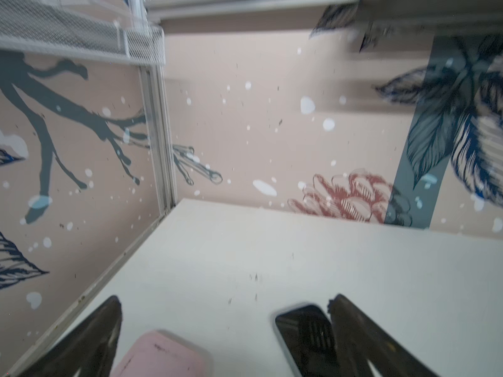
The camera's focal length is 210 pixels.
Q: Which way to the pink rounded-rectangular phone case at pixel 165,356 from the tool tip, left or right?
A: left
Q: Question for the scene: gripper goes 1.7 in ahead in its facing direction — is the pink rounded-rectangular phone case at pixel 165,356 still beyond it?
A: yes
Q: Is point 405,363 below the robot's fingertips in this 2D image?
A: yes
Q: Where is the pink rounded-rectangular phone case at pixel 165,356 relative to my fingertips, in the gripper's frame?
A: left by 2.5 in; down by 6.7 in; forward by 2.5 in
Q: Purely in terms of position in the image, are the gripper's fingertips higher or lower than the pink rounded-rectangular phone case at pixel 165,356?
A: higher
